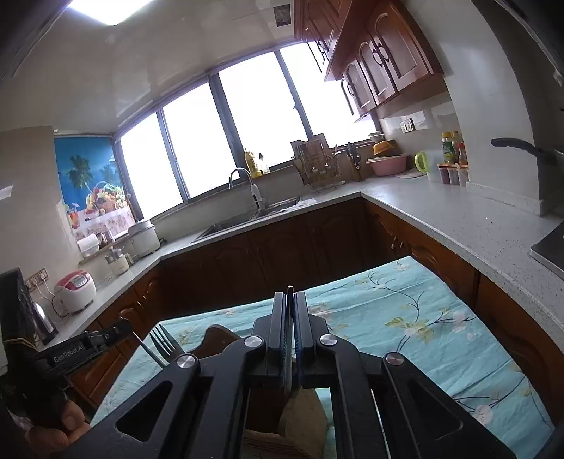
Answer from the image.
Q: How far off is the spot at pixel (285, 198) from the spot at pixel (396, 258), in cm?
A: 111.8cm
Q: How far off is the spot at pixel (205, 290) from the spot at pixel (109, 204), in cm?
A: 140.3cm
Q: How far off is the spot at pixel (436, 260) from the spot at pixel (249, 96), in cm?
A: 191.2cm
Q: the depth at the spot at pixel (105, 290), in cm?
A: 103.6cm
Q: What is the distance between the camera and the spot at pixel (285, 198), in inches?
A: 69.2in
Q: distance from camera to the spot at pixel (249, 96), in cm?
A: 161.9cm
